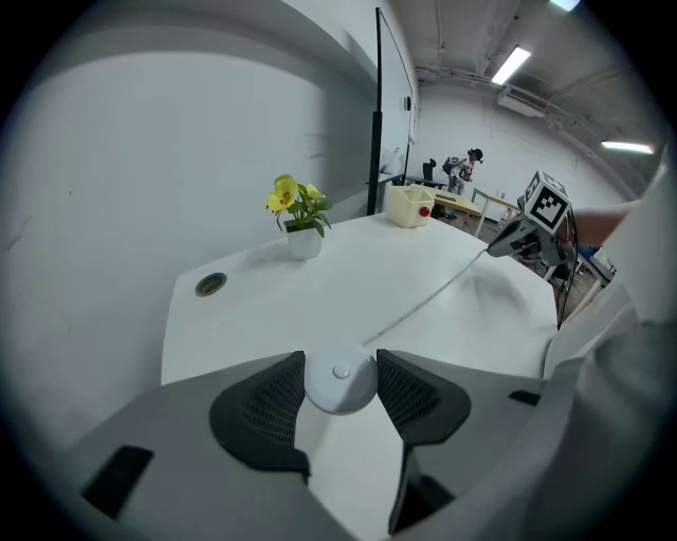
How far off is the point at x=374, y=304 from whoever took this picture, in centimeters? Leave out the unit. 23.4
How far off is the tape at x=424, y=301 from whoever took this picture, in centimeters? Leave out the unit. 23.6
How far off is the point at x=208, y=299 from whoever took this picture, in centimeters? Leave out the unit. 23.4
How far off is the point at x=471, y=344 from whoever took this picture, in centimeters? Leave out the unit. 16.9
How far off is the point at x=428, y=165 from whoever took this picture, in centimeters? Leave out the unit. 283.3
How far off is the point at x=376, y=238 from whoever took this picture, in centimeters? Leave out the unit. 40.0
